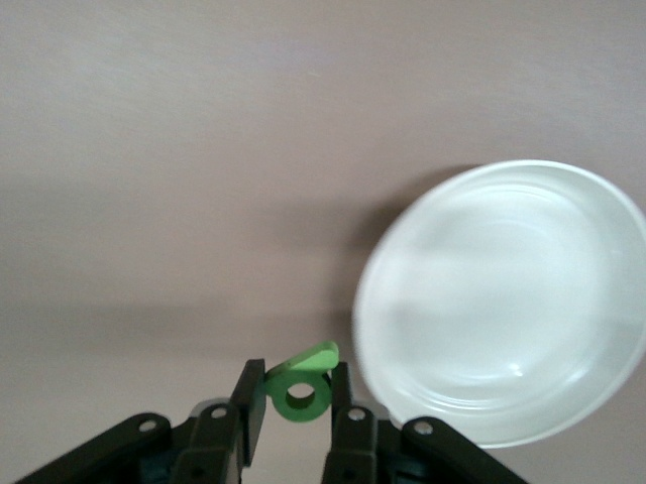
**Distance of the beige plate @ (506,303) relative to the point at (254,136)?
A) 200 millimeters
B) 413 millimeters
C) 139 millimeters
D) 287 millimeters**
A

**How far into the scene is the point at (104,149), counting from the camera?
A) 111 millimeters
B) 228 millimeters
C) 469 millimeters**
B

**farther from camera: the point at (332,306) or the point at (226,426)?
A) the point at (226,426)
B) the point at (332,306)**
B

**Report the point-to-point distance between the point at (226,426) and the point at (332,306).
A) 154 millimeters
B) 293 millimeters**
A

**Is the gap between the camera and the point at (65,365) smaller than 200 millimeters?
A) Yes
B) No**
B

**For my depth test, please say which of the point at (385,55) and the beige plate @ (506,303) is the farther object.
A) the beige plate @ (506,303)
B) the point at (385,55)**
A

**How far off is the point at (583,98) from the point at (65,365)?
A) 685 millimeters
B) 378 millimeters**
B

**Estimate the camera's range to the point at (254,136).
A) 78 millimeters
B) 135 millimeters
C) 232 millimeters**
C

